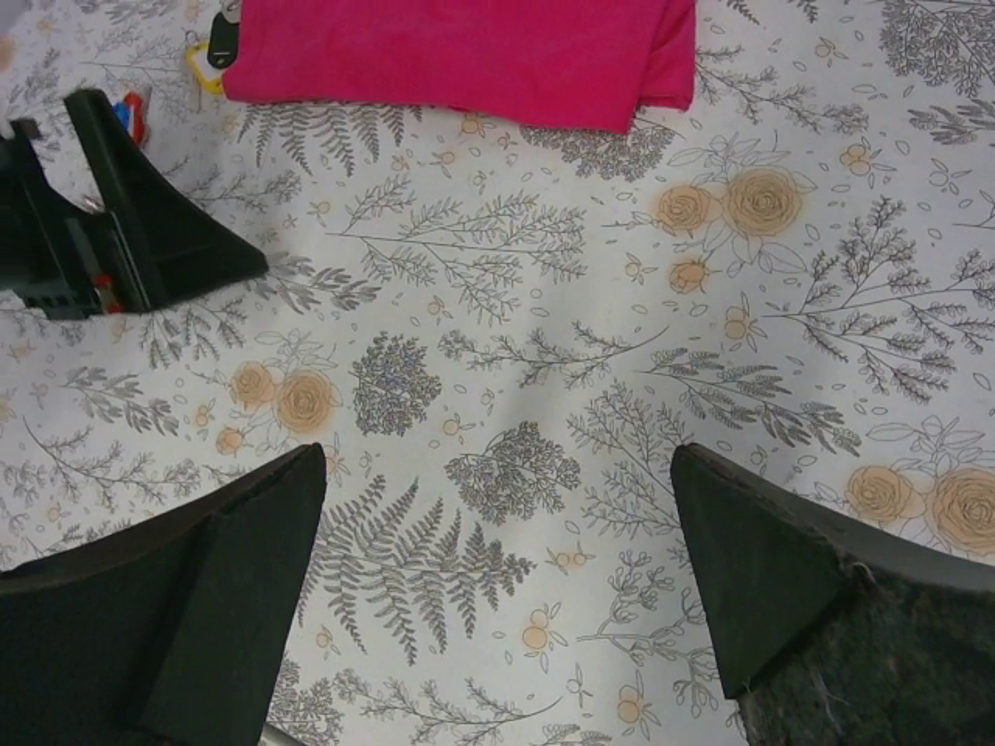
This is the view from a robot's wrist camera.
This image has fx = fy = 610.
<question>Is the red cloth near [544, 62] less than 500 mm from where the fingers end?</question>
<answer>yes</answer>
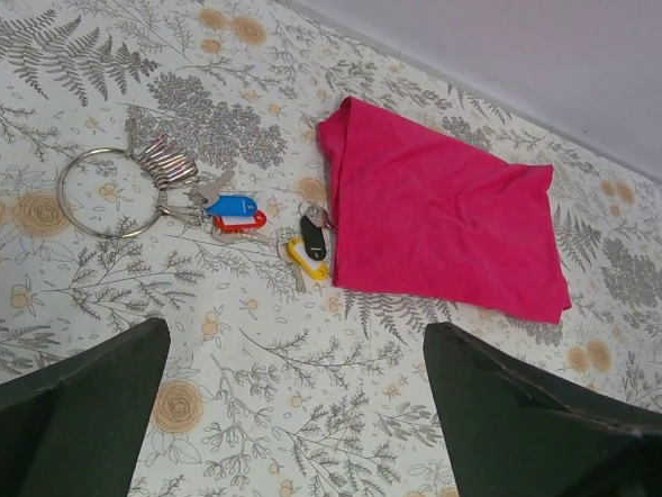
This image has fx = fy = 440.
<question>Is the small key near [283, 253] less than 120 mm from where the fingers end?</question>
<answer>no</answer>
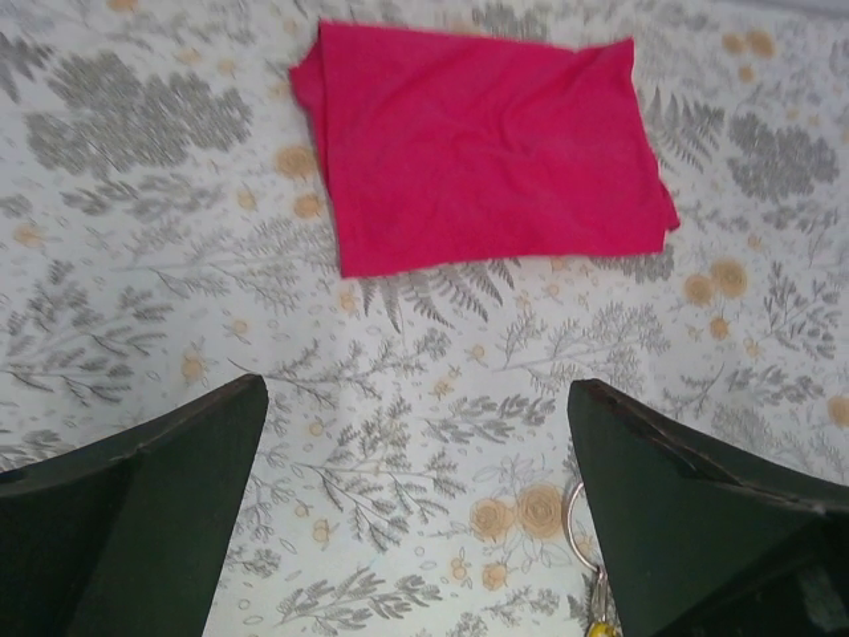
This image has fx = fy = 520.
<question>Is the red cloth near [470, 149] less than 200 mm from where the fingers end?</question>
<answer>no</answer>
